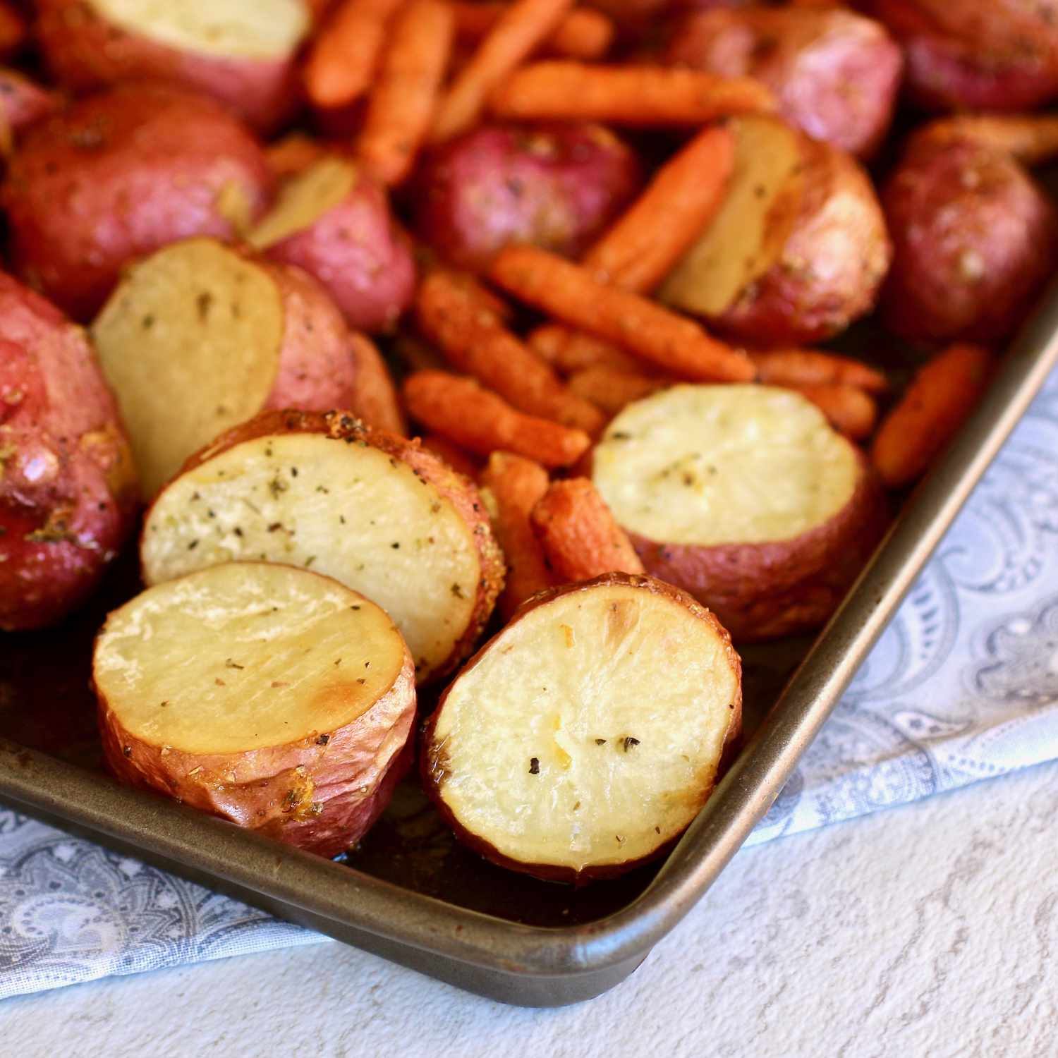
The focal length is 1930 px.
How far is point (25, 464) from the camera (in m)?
0.300
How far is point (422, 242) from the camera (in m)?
0.389
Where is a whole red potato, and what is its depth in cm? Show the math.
Pixel: (803, 67)
Edges: (676, 22), (894, 99)
Size in the image = √((894 - 676)² + (99 - 22)²) = 231 px
Real size ≈ 4.7 cm
Distance = focal length × real size / size in the image = 1930 × 4.7 / 231 = 39.3 cm
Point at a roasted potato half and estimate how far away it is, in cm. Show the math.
Pixel: (340, 523)
Edges: (178, 475), (501, 573)
Size in the image = √((501 - 178)² + (573 - 475)²) = 338 px
Real size ≈ 5.2 cm
Distance = focal length × real size / size in the image = 1930 × 5.2 / 338 = 29.7 cm
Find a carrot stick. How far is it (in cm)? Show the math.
Pixel: (624, 95)
Edges: (491, 93), (772, 97)
Size in the image = √((772 - 491)² + (97 - 93)²) = 281 px
Real size ≈ 5.8 cm
Distance = focal length × real size / size in the image = 1930 × 5.8 / 281 = 39.8 cm
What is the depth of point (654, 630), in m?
0.277
